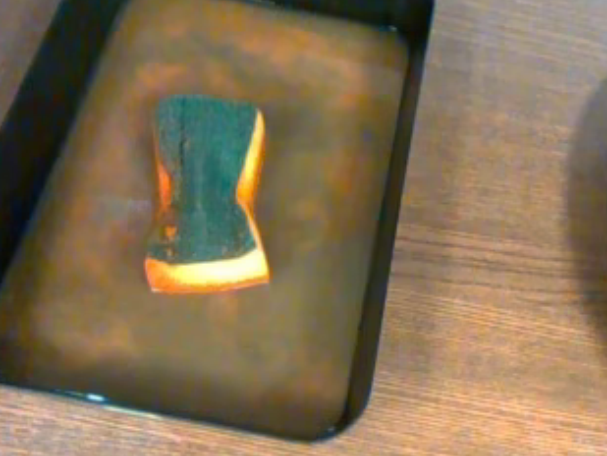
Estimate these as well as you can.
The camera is 29.1 cm above the table.
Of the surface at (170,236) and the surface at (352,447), the surface at (170,236) is higher.
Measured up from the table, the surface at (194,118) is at 3.1 cm.
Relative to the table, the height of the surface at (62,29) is 3.5 cm.
